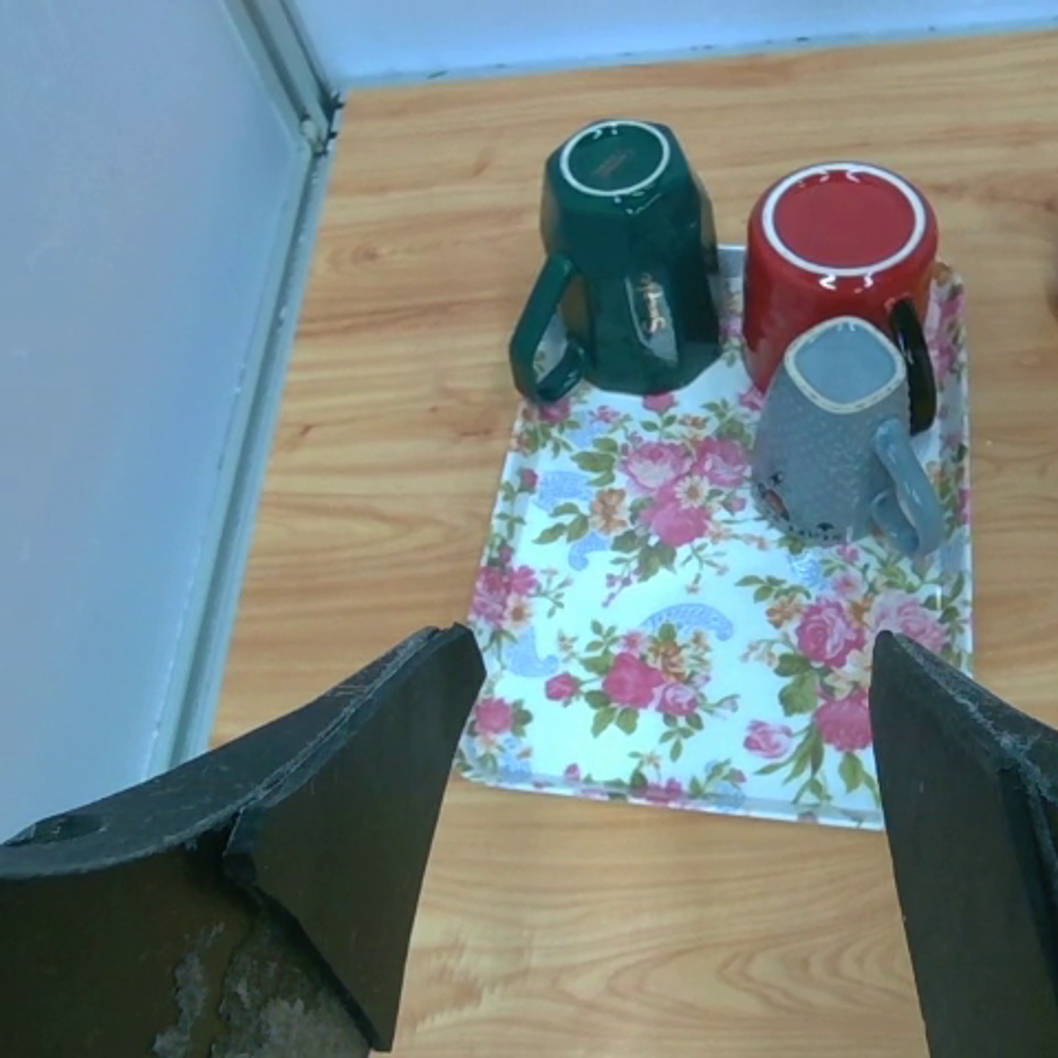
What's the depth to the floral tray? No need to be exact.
around 42 centimetres

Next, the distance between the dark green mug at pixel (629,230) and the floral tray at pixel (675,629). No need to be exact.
around 17 centimetres

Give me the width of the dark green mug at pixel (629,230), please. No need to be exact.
around 8 centimetres

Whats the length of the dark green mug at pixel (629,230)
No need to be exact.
around 12 centimetres

